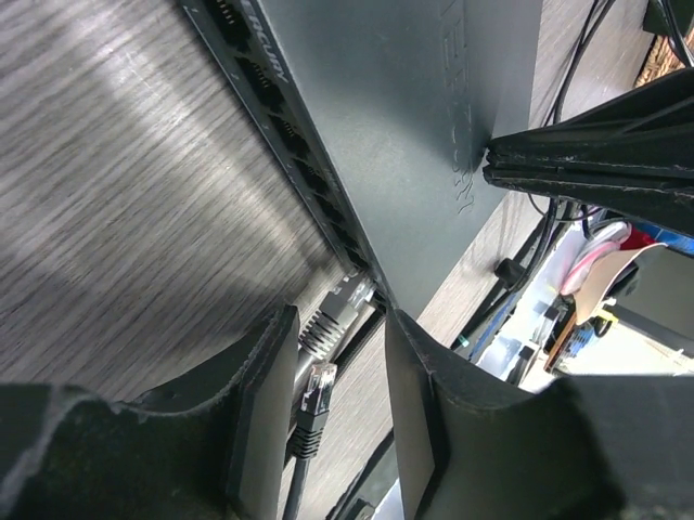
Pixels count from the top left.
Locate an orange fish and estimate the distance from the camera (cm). The camera can't see the orange fish from here.
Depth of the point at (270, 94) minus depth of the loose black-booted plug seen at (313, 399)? -9.8 cm
